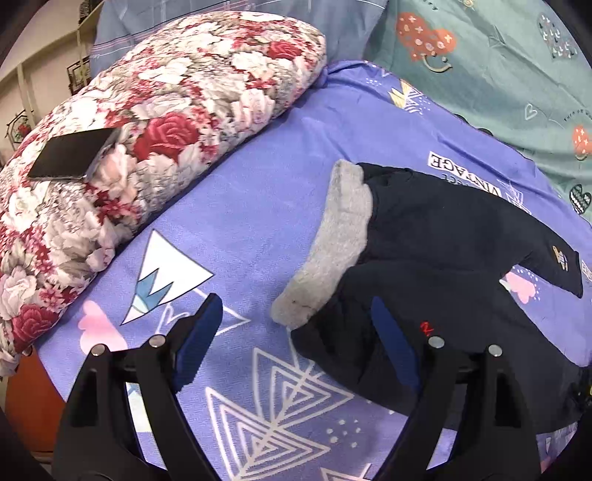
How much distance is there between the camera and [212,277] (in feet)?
0.698

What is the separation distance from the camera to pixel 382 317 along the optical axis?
0.095 meters

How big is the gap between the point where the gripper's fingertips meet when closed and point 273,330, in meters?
0.075

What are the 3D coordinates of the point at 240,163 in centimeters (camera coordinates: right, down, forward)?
(-7.9, -10.4, 30.9)

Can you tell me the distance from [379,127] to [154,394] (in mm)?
450

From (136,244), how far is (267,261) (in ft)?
0.501

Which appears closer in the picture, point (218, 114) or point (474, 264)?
point (474, 264)

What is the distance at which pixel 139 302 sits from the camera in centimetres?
18.5

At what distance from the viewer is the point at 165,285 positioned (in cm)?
20.3

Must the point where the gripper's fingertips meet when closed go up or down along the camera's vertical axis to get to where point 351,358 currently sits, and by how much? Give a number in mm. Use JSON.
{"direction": "down", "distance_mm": 59}

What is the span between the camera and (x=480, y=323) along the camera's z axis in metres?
0.174

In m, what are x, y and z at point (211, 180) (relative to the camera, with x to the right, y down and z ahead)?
(-0.111, -0.073, 0.280)

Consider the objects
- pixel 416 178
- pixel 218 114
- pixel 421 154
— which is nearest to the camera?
pixel 218 114

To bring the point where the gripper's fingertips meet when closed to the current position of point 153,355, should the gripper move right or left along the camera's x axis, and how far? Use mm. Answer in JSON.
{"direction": "left", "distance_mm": 50}

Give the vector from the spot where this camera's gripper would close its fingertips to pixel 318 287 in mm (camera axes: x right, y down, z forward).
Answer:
(18, 8, 53)

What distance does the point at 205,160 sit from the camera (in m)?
0.267

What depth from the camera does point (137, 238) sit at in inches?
8.46

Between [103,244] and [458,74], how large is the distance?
0.751m

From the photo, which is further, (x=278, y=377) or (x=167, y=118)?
(x=167, y=118)

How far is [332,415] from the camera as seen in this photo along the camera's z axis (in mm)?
140

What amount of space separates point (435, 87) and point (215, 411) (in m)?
0.737

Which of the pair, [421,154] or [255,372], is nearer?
[255,372]

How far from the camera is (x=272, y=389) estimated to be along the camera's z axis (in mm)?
151

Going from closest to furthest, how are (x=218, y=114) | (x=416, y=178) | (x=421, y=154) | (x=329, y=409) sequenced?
(x=329, y=409) < (x=218, y=114) < (x=416, y=178) < (x=421, y=154)

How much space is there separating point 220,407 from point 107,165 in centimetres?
24.7

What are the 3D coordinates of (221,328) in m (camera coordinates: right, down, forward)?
(-0.065, 0.080, 0.179)

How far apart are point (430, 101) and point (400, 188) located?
377 millimetres
